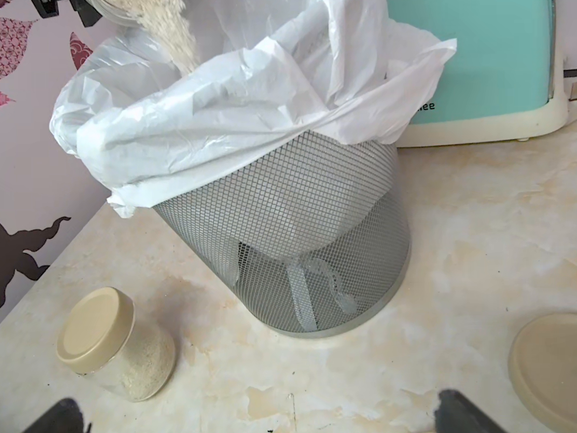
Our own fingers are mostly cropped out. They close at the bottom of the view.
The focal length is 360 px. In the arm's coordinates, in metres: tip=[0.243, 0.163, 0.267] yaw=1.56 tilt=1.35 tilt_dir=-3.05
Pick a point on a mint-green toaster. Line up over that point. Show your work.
Mint-green toaster: pixel (478, 39)
Spot straight below the gripper: below the image
Error right in the image: about 0.195 m
Error up in the image: about 0.350 m
Image right, in the arm's axes = (cos(yaw), sin(yaw)) = (cos(1.56), sin(1.56)) = (0.011, 1.000)
Image up, in the arm's axes = (-sin(yaw), cos(yaw)) = (-1.000, 0.011)
Move = error right * image right + error up * image up = 0.195 * (0.011, 1.000) + 0.350 * (-1.000, 0.011) = (-0.348, 0.199) m
Target = tip + move = (0.243, 0.163) + (-0.348, 0.199) = (-0.105, 0.362) m
Length of the move = sqrt((-0.348)^2 + 0.199^2) = 0.401 m
Already lined up (within 0.02 m)? 0.401 >= 0.02, so no
